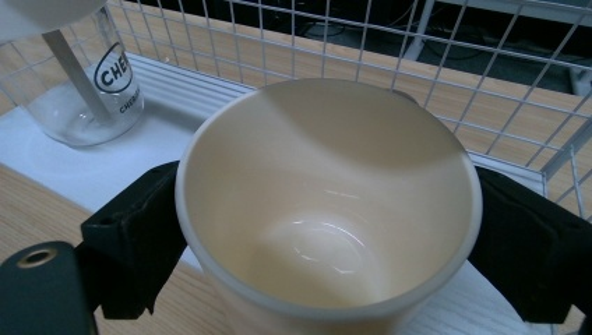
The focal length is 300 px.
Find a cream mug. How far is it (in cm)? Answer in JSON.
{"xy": [327, 196], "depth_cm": 14.1}
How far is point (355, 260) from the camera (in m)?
0.131
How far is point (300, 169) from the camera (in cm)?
13.2
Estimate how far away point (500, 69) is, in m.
1.330
